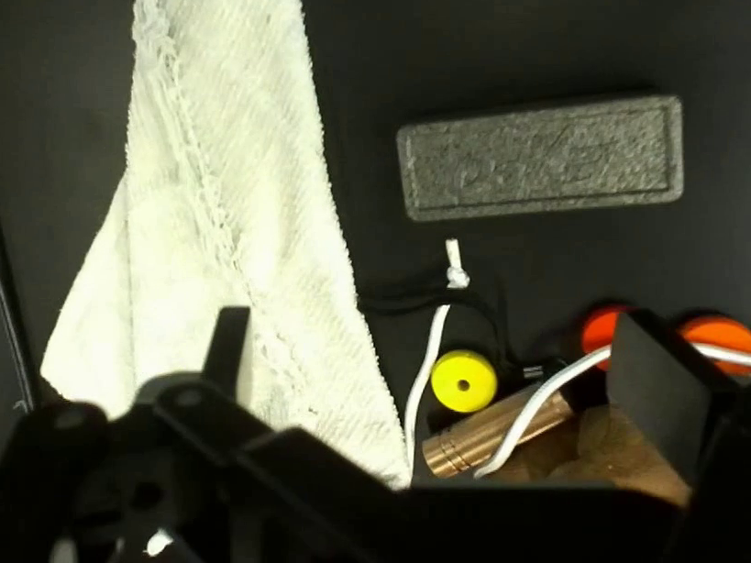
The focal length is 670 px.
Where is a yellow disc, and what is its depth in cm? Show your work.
Pixel: (465, 381)
Edges: (430, 382), (497, 382)
Size in pixels = 497 − 430 = 67 px
Physical size ≈ 3.8 cm
Distance = focal length × physical size / size in pixels = 670 × 3.8 / 67 = 38.0 cm
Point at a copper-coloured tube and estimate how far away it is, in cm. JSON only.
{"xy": [497, 434], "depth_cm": 37.9}
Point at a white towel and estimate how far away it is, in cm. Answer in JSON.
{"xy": [230, 178], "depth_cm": 36.9}
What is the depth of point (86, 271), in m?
0.440
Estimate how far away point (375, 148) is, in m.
0.365
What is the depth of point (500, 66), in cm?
33.4
